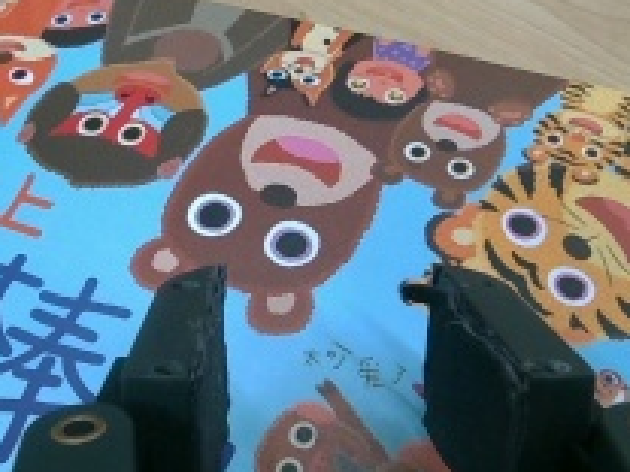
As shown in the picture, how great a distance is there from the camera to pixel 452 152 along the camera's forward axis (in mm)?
146

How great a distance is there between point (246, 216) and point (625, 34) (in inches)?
5.15

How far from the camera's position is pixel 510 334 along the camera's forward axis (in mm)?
76

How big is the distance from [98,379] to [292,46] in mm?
96

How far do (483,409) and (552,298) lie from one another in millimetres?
55

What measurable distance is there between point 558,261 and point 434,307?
49 mm

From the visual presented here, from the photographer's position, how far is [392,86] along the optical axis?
0.159m

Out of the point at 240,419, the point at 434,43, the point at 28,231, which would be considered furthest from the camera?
the point at 434,43

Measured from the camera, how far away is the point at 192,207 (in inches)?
5.54

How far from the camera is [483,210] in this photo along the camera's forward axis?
0.137 meters

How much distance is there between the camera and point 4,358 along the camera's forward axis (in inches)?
4.79

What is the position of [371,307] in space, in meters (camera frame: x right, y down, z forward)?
(0.010, 0.014, 0.125)

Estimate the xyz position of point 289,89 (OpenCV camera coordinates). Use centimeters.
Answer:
(-0.6, -3.5, 16.0)

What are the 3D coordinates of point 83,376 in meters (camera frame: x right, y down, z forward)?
(-0.043, 0.026, 0.119)

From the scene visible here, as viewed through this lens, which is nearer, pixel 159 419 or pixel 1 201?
pixel 159 419

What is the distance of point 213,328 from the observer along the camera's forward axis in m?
0.083

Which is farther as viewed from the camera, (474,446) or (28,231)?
(28,231)

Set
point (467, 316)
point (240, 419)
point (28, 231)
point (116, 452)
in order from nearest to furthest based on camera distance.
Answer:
point (116, 452) < point (467, 316) < point (240, 419) < point (28, 231)

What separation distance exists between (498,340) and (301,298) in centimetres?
5.7

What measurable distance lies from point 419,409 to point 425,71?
0.085 metres

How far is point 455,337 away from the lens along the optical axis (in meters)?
0.083

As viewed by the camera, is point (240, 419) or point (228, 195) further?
point (228, 195)

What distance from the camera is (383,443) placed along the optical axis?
0.110 metres
